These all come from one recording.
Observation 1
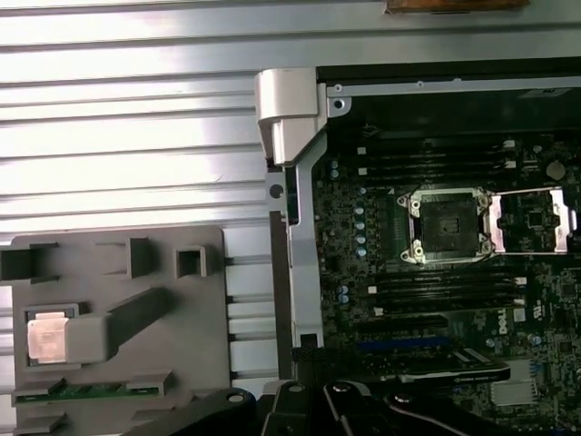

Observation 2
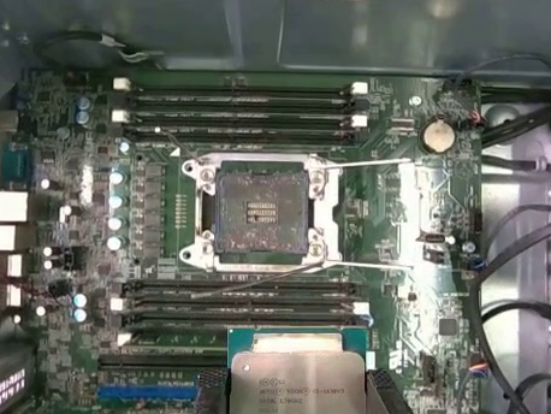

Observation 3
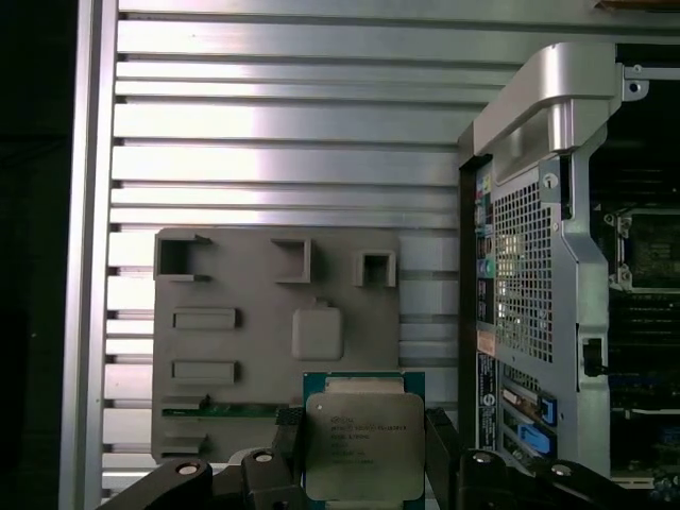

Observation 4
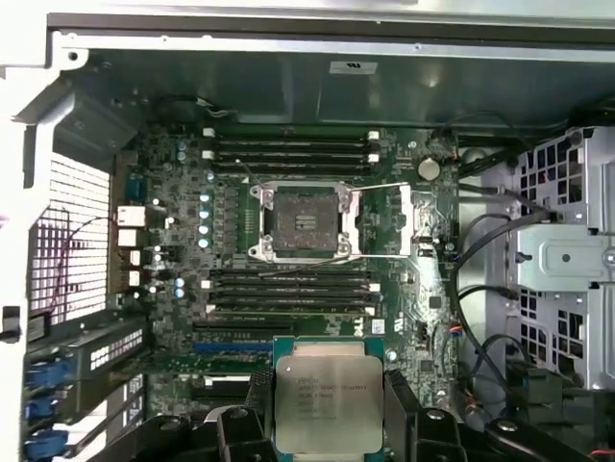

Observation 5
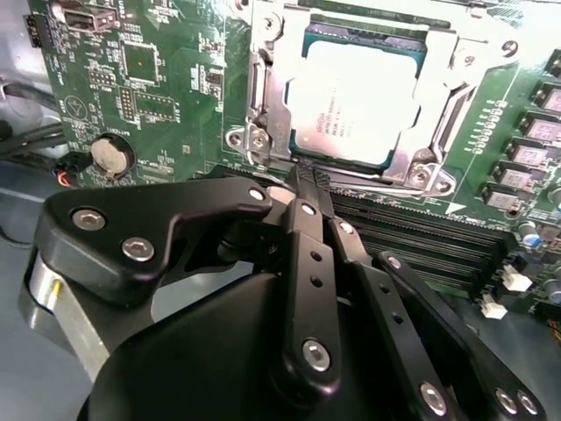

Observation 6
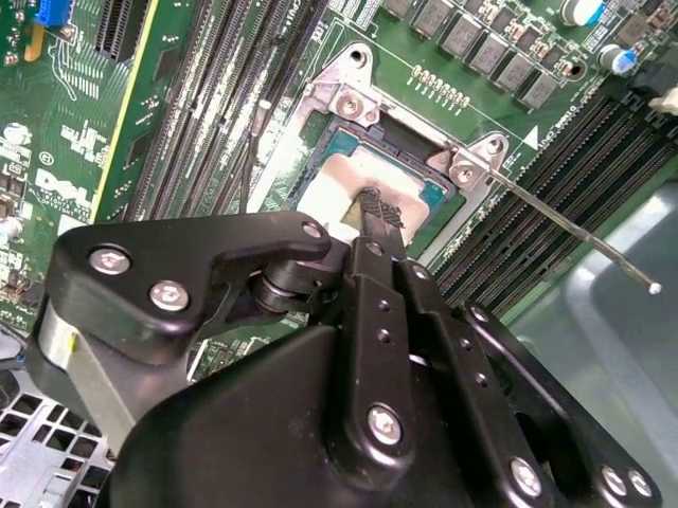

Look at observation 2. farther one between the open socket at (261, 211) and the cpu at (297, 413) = The open socket
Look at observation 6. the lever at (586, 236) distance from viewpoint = 10.3 cm
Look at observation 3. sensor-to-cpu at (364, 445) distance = 14.9 cm
